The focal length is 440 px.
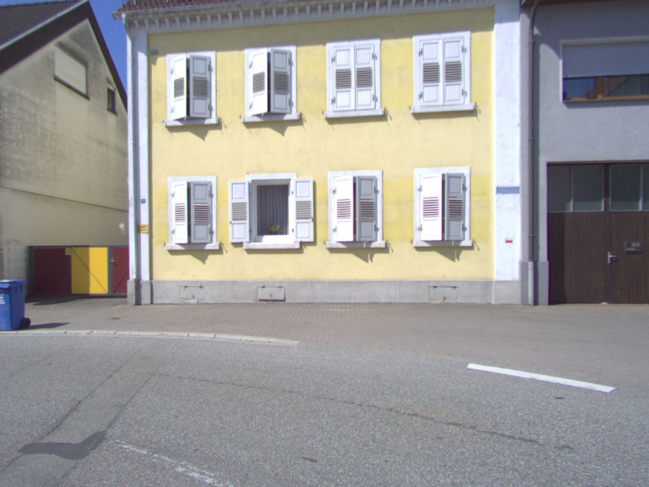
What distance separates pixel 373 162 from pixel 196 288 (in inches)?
209

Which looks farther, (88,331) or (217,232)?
(217,232)

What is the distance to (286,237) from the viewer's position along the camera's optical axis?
1146cm

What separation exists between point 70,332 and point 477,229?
29.5 ft

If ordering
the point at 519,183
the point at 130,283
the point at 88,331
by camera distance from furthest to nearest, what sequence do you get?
the point at 130,283, the point at 519,183, the point at 88,331

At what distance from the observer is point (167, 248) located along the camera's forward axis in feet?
36.1

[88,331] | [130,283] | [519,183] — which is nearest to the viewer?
[88,331]

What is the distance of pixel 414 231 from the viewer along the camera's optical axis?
10786mm

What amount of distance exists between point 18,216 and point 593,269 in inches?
593

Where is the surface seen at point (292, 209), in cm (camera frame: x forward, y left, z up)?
(1096, 81, 82)

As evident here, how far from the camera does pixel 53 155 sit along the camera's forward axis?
13.7m

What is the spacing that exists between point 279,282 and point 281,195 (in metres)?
2.25

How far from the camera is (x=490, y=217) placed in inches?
422

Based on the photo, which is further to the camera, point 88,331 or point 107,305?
point 107,305

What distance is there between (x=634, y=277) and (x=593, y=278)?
0.85 m

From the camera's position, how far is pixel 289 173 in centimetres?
1098

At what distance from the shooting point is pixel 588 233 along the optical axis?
10905 mm

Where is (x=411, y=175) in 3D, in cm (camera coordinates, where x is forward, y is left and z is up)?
(1085, -203, 158)

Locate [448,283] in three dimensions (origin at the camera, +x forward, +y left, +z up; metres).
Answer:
(10.70, -2.86, -0.92)

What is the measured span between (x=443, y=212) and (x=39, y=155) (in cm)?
1189

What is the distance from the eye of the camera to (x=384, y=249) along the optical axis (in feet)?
35.4

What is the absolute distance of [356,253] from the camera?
1086 cm

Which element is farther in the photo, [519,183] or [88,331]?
[519,183]
